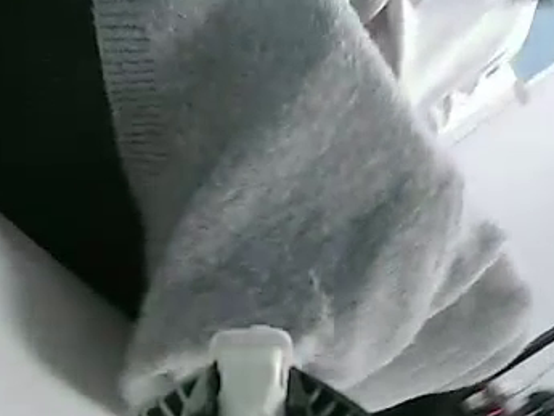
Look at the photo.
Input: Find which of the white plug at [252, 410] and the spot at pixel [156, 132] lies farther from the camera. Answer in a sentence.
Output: Of the white plug at [252, 410] and the spot at pixel [156, 132], the camera is farther from the spot at pixel [156, 132].
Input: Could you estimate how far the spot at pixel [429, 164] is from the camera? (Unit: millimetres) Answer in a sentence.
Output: The estimated depth of the spot at pixel [429, 164] from the camera is 357 millimetres.
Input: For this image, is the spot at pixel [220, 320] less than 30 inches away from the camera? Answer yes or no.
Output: Yes.
